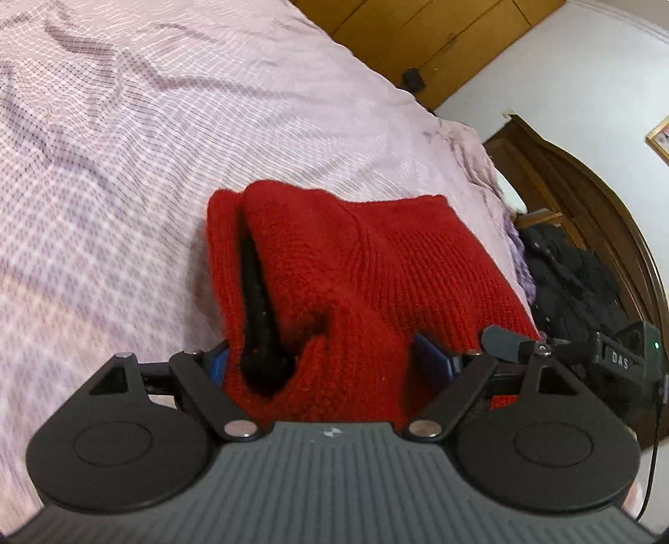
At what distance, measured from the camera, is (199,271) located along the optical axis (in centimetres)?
20.6

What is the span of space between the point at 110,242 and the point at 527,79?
2.783 m

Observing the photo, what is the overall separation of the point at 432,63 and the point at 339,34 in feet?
2.842

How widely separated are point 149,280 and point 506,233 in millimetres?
1032

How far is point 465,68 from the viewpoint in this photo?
7.517 ft

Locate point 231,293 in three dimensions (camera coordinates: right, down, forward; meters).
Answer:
(-0.050, 0.014, 0.143)

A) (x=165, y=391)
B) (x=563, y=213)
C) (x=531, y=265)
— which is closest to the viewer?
(x=165, y=391)

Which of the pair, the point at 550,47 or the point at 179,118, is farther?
the point at 550,47

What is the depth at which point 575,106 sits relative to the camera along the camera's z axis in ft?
4.671

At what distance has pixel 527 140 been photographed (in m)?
1.626

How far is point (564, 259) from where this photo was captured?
2.935 ft

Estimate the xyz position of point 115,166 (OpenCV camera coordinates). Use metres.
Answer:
(-0.171, -0.076, 0.190)

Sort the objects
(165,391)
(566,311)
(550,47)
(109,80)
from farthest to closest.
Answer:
(550,47) → (566,311) → (109,80) → (165,391)

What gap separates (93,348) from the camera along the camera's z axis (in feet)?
0.414

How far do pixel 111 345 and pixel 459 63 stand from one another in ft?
10.159

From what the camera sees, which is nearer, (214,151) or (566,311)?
(214,151)

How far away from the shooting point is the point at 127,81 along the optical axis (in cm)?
22.6

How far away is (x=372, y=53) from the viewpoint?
2.217 meters

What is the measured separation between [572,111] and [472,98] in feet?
3.397

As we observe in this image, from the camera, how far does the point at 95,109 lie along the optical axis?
7.64 inches

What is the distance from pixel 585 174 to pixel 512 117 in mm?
786

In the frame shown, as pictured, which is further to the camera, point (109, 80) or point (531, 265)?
point (531, 265)

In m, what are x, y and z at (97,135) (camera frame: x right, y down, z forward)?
(-0.199, -0.107, 0.189)
